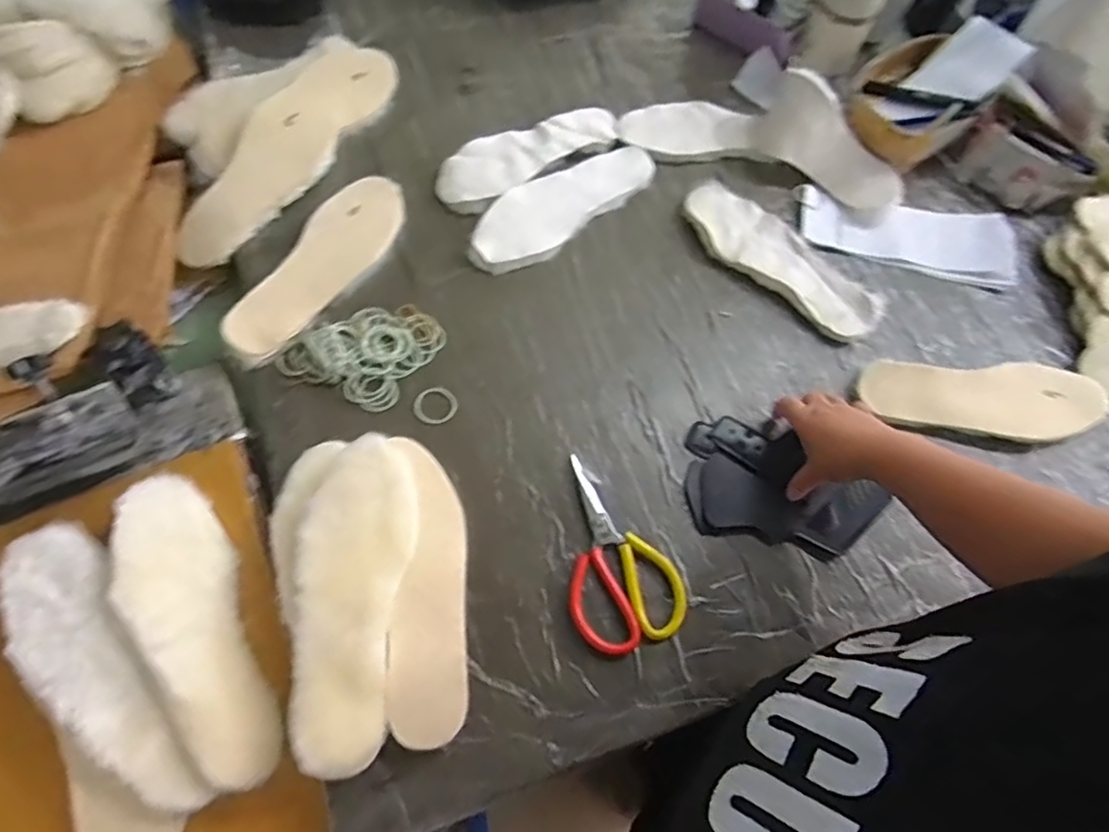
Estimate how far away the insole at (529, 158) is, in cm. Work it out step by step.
Edge pixels: (437, 196), (608, 110)
Real size: about 25.2 cm
Size in pixels = sqrt((608 - 437)^2 + (196 - 110)^2) = 191 px
Focal length: about 610 px
Depth = focal length * real size / size in pixels = 610 * 25.2 / 191 = 80.5 cm
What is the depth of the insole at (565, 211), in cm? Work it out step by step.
Edge pixels: (469, 248), (654, 174)
Real size: about 25.3 cm
Size in pixels = sqrt((654 - 469)^2 + (248 - 174)^2) = 199 px
Depth = focal length * real size / size in pixels = 610 * 25.3 / 199 = 77.6 cm
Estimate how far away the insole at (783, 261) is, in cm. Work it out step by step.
Edge pixels: (686, 196), (875, 328)
Real size: about 29.0 cm
Size in pixels = sqrt((875 - 686)^2 + (328 - 196)^2) = 231 px
Depth = focal length * real size / size in pixels = 610 * 29.0 / 231 = 76.6 cm
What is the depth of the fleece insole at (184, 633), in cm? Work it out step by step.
Edge pixels: (126, 489), (270, 776)
Real size: about 27.9 cm
Size in pixels = sqrt((270 - 126)^2 + (776 - 489)^2) = 321 px
Depth = focal length * real size / size in pixels = 610 * 27.9 / 321 = 53.0 cm
